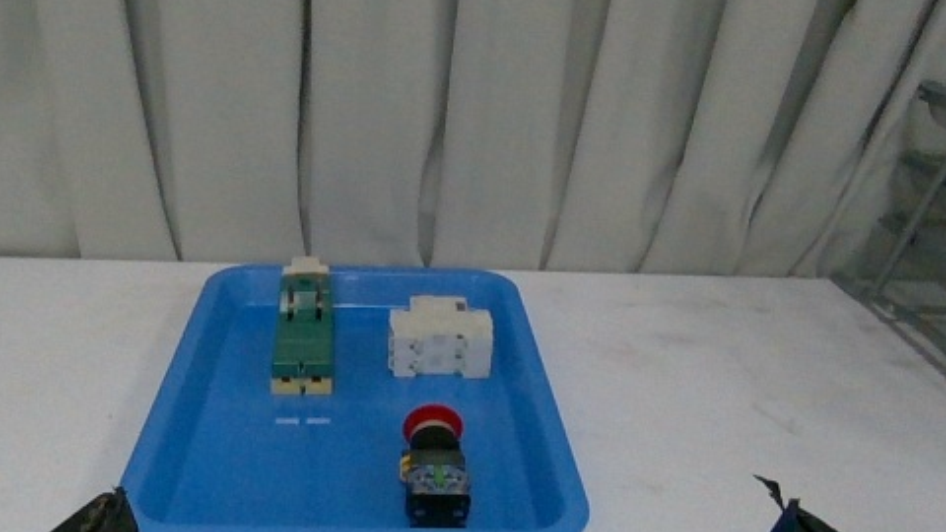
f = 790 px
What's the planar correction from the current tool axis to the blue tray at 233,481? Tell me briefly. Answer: Move the gripper 0.094 metres left and 0.260 metres down.
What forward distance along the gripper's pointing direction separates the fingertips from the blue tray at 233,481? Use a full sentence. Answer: In the pointing direction, the distance still to close between the jaws and the blue tray at 233,481 is 0.307 metres.
